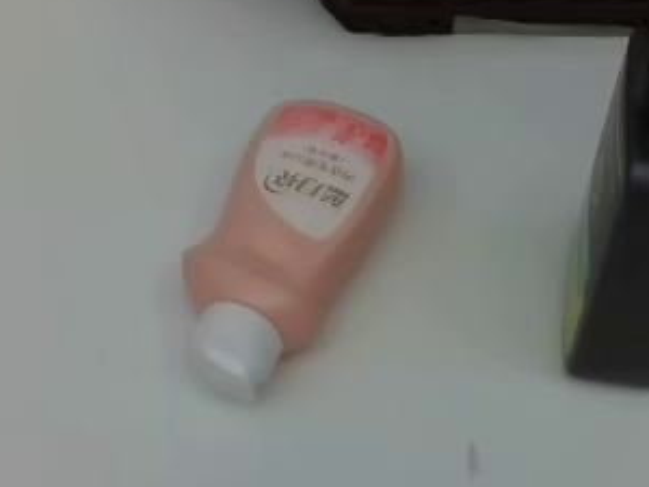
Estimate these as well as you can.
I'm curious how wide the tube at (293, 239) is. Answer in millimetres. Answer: approx. 49 mm
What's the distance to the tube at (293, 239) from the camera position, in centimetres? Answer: approx. 42.7 cm
